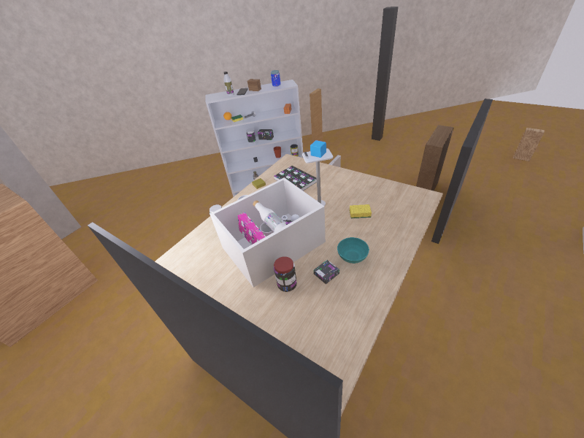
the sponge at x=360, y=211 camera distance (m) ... 1.46
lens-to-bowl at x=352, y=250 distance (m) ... 1.31
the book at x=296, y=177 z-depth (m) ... 1.76
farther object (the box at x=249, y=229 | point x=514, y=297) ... point x=514, y=297
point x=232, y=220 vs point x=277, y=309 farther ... point x=232, y=220
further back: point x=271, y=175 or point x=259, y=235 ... point x=271, y=175
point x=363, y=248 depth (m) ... 1.29
